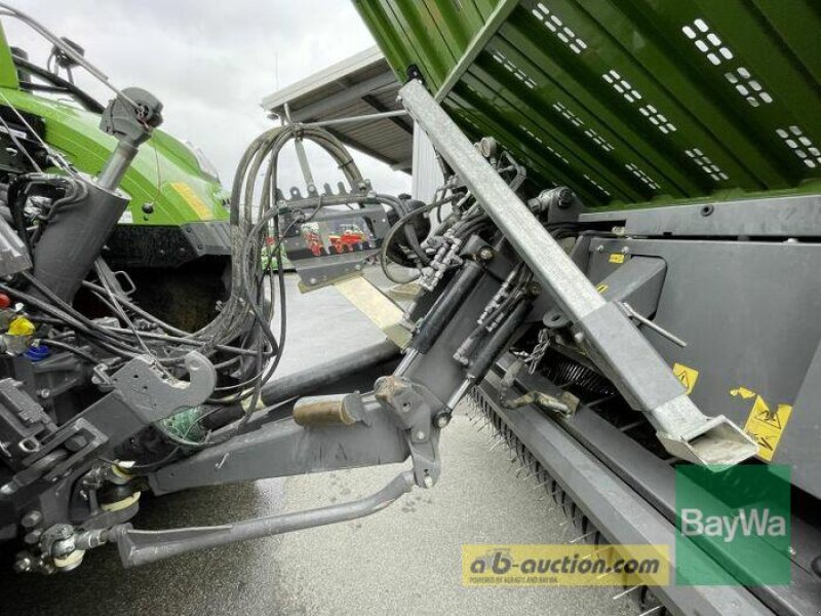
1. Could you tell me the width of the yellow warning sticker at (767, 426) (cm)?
8.5 centimetres.
